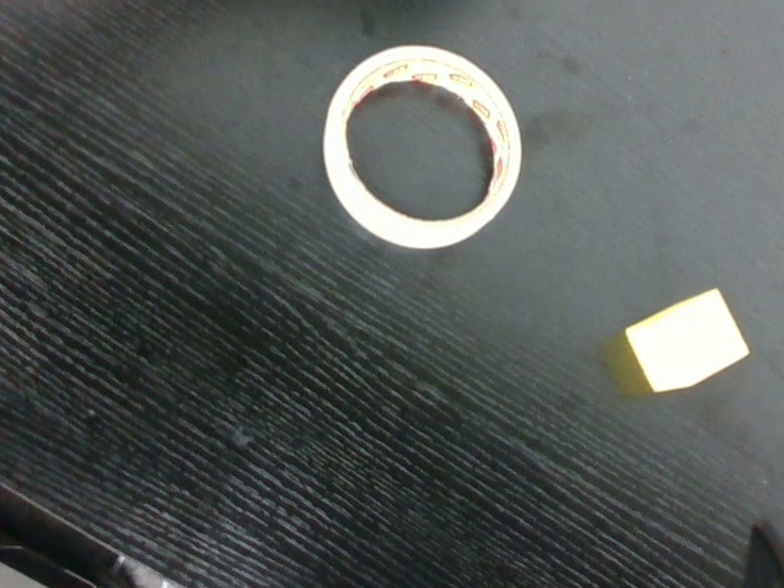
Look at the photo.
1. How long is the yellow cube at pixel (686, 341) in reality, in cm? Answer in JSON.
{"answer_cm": 6.6}
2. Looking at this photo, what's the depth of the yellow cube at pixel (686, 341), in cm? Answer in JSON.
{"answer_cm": 42.0}
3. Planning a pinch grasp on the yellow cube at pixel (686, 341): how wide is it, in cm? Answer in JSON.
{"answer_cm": 3.9}
